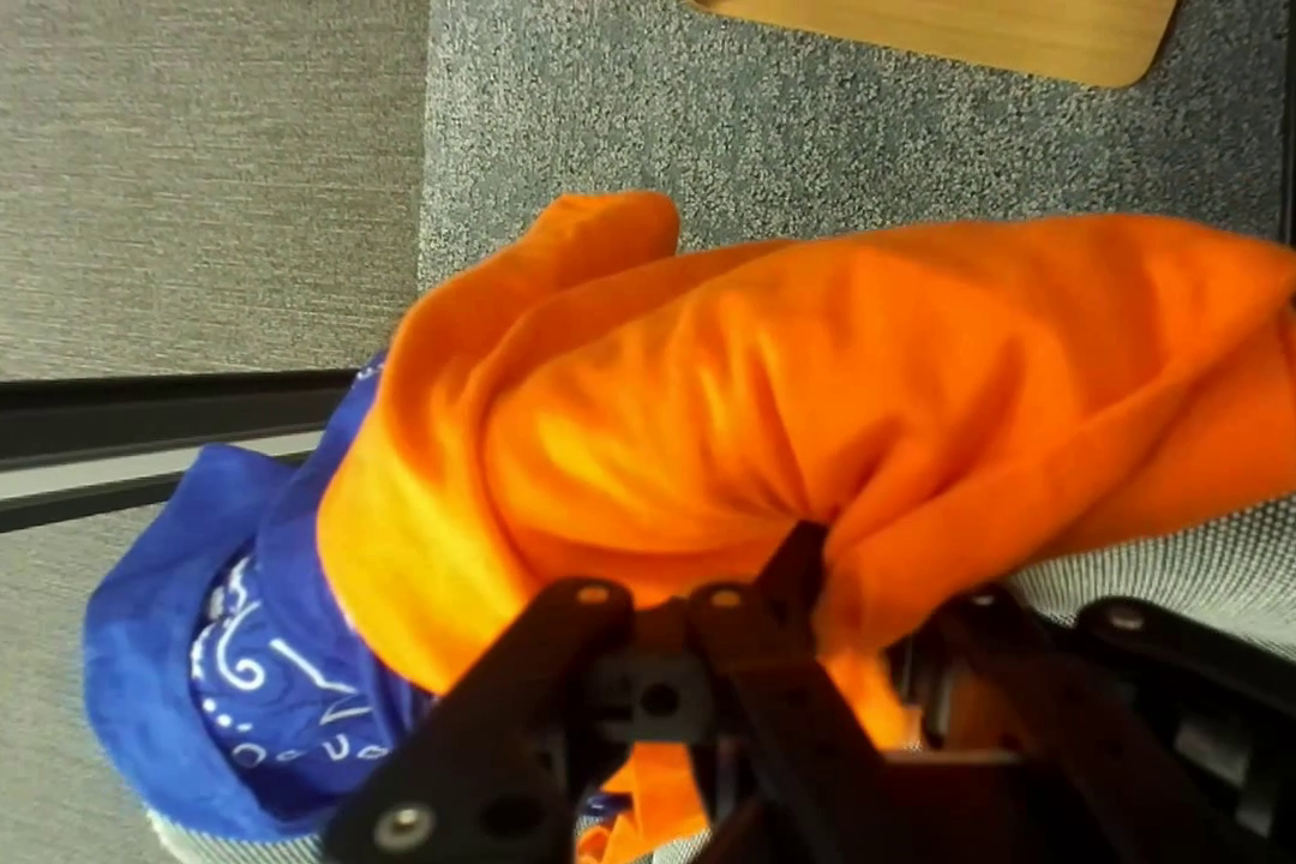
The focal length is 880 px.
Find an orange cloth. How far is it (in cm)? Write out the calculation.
Position in the image: (934, 347)
Edge pixels: (352, 449), (1284, 493)
Size in pixels = sqrt((1284 - 352)**2 + (493 - 449)**2) = 933 px
Real size ~ 15.5 cm
Distance = focal length * real size / size in pixels = 880 * 15.5 / 933 = 14.6 cm
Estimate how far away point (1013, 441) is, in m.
0.133
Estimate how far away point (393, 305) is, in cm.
112.1
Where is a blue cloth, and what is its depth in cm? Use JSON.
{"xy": [274, 673], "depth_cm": 18.3}
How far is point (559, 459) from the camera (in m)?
0.145
